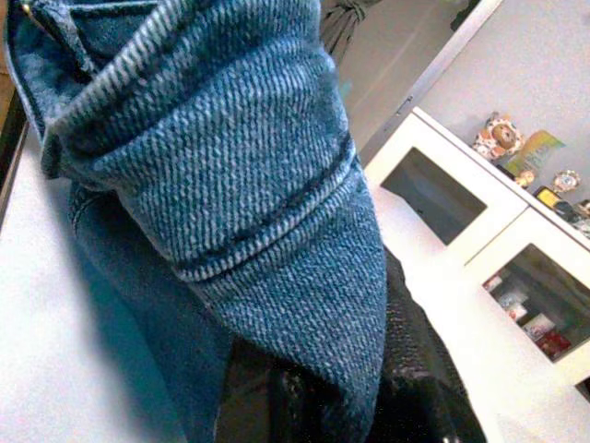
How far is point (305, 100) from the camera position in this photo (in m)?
0.061

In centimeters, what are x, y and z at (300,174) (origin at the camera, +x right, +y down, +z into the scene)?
(0.1, -0.7, 6.0)

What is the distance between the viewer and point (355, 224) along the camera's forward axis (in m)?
0.062

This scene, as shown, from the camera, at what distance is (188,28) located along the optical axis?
57mm

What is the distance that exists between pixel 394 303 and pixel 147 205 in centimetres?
4.5

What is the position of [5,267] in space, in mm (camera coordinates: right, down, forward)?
(-127, 21, 163)

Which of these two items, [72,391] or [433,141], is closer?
[72,391]

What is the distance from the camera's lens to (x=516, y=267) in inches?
35.97

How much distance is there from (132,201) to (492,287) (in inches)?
40.79

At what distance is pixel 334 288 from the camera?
58 mm

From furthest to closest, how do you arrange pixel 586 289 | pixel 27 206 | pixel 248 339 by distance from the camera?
1. pixel 586 289
2. pixel 27 206
3. pixel 248 339

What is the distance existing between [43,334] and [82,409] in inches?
1.38

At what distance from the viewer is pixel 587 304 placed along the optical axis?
33.86 inches

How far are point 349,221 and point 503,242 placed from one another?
0.969 meters

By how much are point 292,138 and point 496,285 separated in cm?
103.3

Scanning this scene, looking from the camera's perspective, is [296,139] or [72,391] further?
[72,391]

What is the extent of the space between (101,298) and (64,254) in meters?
0.032

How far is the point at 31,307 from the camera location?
0.155 meters

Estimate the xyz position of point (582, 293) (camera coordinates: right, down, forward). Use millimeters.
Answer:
(668, 174, 862)

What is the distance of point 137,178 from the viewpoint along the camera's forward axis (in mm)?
59

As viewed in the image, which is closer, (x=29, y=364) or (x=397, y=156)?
(x=29, y=364)

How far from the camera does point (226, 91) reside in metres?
0.056

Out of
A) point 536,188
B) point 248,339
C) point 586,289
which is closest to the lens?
point 248,339
